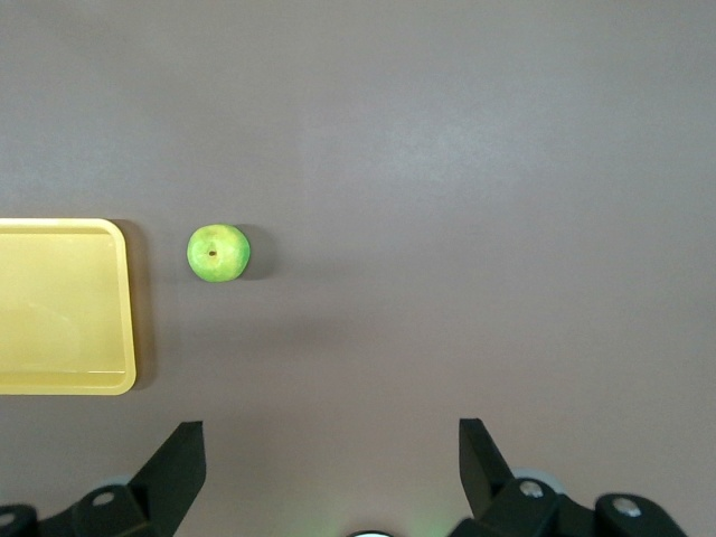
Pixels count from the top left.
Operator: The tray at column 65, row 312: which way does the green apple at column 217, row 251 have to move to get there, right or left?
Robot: left
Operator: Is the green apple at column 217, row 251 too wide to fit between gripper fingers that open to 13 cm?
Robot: no
